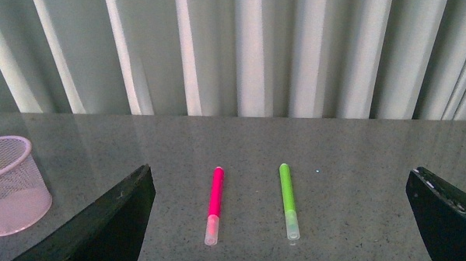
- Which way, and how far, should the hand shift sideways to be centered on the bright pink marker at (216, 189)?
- left by 57 millimetres
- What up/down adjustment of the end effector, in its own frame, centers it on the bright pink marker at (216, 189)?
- down by 267 millimetres
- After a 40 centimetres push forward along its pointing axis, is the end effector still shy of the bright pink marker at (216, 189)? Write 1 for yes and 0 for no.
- 0
